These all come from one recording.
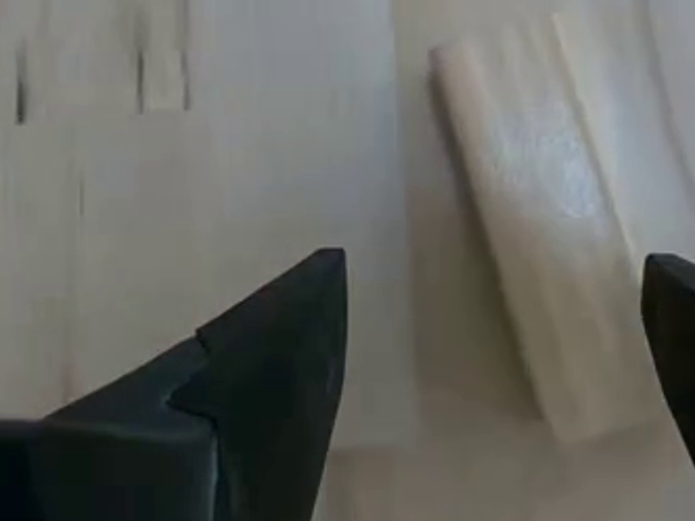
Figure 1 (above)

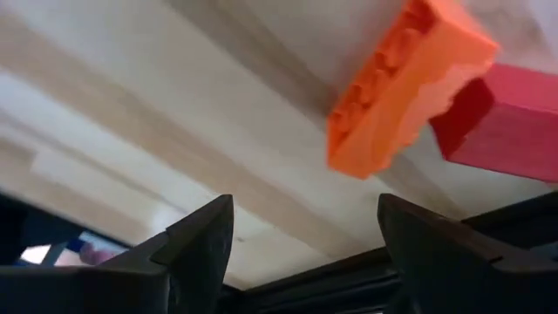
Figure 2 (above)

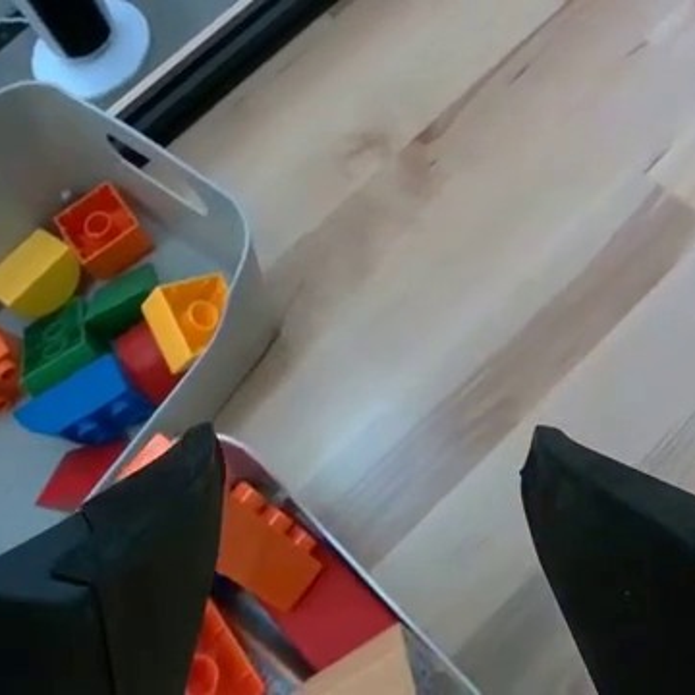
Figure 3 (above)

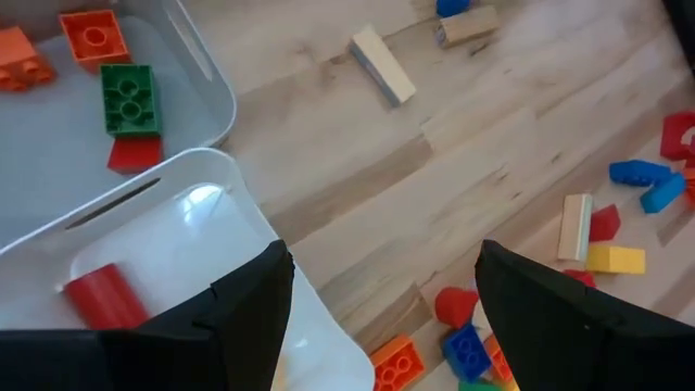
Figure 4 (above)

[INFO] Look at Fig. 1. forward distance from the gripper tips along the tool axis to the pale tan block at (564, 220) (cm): 3
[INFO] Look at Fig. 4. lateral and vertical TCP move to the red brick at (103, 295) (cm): 17 to the left, 8 down
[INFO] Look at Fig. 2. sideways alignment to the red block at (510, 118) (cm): 6 to the right
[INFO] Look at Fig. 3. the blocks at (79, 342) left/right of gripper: left
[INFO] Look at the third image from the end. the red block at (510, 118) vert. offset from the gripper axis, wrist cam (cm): 4 up
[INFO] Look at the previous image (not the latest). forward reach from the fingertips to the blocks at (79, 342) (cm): 15
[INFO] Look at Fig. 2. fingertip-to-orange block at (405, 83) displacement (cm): 3 to the right, 5 up, 0 back
